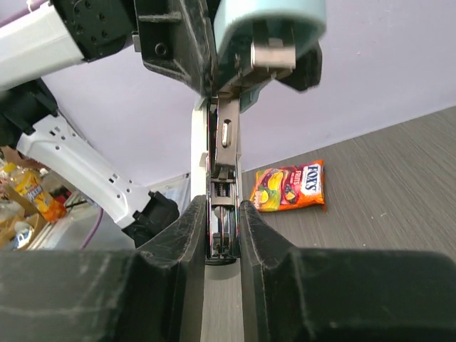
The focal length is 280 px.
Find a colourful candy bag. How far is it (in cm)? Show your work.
Pixel: (287, 188)
Opposite edges: (255, 187), (323, 185)
Size in pixels = √((323 - 255)² + (187 - 185)²) = 68 px
Real size ≈ 13.9 cm
Distance from the camera = focal length · real size / size in pixels = 280 · 13.9 / 68 = 57.2 cm
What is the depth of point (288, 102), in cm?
67.1
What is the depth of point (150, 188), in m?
0.815
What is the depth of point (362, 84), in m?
0.638
